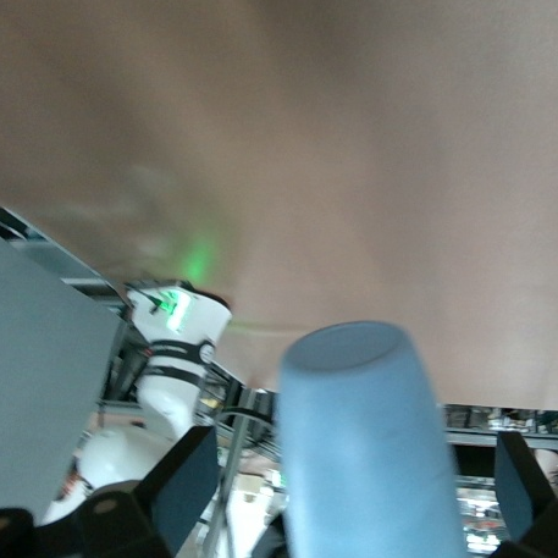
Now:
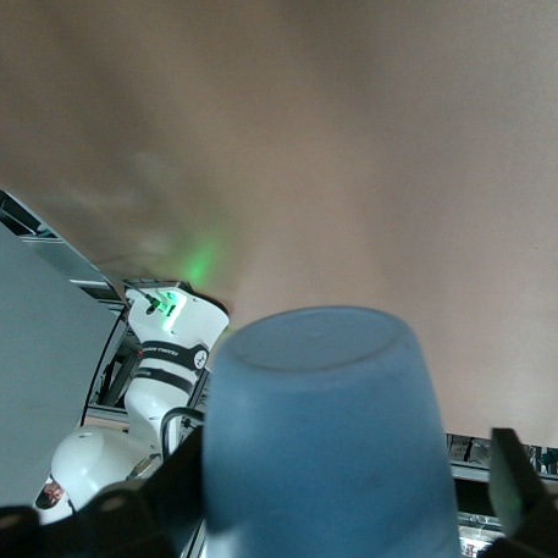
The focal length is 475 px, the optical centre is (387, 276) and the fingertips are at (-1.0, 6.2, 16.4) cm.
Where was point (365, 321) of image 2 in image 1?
[377, 331]
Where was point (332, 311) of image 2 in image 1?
[354, 326]
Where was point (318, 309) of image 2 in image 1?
[344, 325]
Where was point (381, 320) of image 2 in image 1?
[388, 329]
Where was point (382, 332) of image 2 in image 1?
[390, 338]
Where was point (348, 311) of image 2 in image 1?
[364, 325]
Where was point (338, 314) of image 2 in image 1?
[358, 327]
